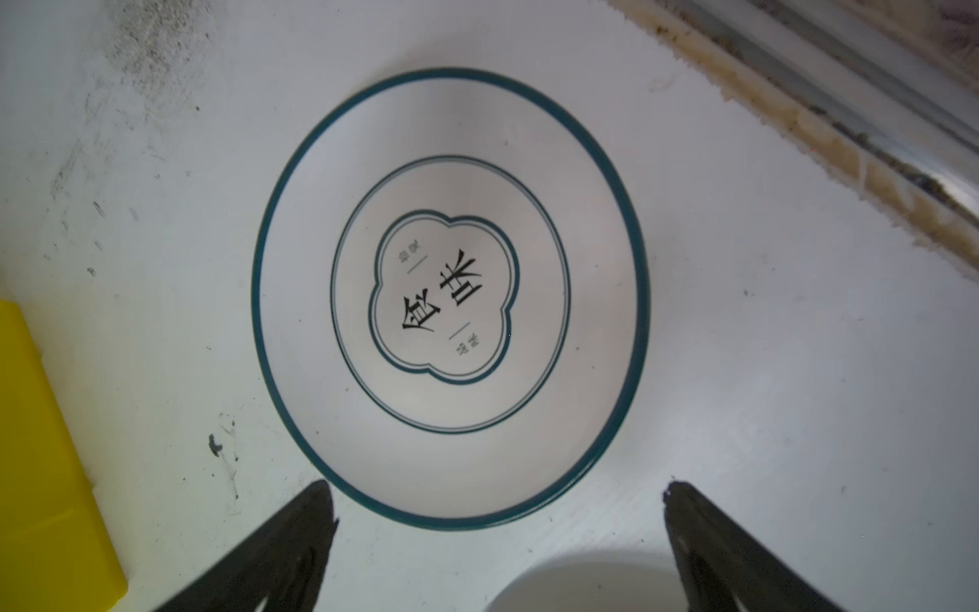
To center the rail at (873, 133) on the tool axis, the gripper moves 0.148m to the right and 0.083m up.
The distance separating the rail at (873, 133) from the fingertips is 0.189m.
